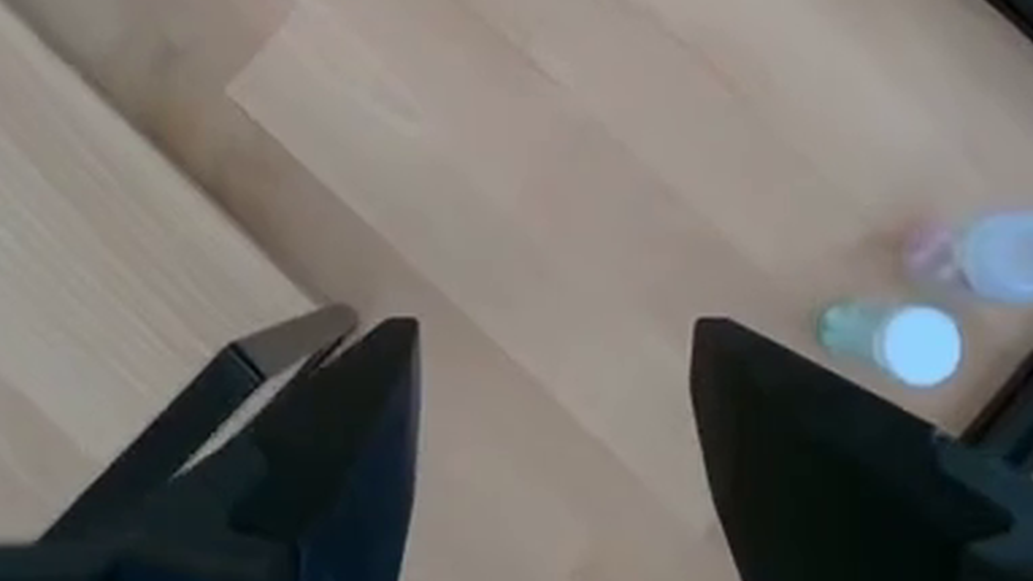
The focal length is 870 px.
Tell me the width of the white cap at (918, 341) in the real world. About 2.9 centimeters, judging by the image.
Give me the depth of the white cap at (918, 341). About 29.0 centimeters from the camera.
